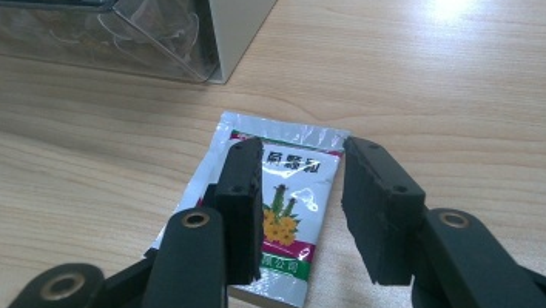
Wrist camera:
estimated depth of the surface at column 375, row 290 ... 12.9 cm
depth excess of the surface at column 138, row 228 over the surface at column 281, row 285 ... 3.3 cm
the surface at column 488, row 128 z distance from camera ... 16.5 cm
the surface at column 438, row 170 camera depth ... 15.6 cm
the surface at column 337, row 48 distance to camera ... 21.7 cm
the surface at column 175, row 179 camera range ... 17.3 cm
